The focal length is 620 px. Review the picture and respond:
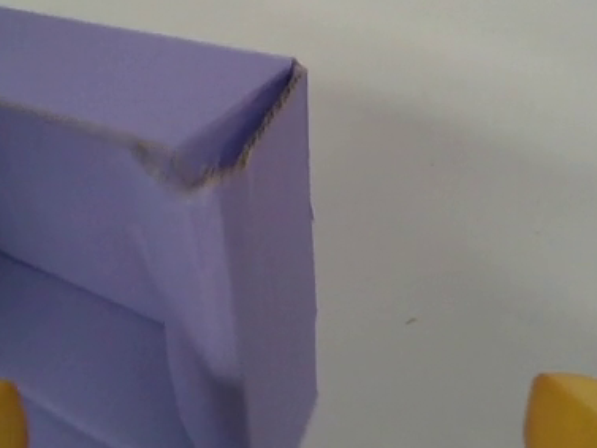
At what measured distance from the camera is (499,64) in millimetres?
403

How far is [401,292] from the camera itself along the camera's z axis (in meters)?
0.316

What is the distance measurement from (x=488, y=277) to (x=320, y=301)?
0.085m

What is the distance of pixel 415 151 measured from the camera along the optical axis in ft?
1.205

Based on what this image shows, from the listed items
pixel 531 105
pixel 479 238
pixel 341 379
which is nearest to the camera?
pixel 341 379

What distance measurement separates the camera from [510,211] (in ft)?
1.110

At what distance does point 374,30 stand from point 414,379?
0.823 feet

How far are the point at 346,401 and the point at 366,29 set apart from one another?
0.868 feet

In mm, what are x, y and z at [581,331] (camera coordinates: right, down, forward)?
(131, 50, 298)

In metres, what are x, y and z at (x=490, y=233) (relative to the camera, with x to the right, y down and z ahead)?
(0.100, 0.005, 0.331)

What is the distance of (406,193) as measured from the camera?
1.147ft

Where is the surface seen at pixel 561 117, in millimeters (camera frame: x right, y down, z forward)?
(157, -64, 373)

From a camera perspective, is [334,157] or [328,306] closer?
[328,306]

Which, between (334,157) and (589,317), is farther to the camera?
(334,157)

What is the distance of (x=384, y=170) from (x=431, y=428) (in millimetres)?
145

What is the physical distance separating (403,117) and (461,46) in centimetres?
7.8

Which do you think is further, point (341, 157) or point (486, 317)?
point (341, 157)

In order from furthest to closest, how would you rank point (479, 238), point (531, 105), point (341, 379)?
point (531, 105) → point (479, 238) → point (341, 379)

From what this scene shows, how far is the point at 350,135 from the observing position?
0.378 meters

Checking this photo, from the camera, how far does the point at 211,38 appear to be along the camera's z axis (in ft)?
1.453

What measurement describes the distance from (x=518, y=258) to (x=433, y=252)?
4.2cm

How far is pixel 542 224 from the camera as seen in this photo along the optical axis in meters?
0.332

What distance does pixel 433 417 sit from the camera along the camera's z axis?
11.06 inches
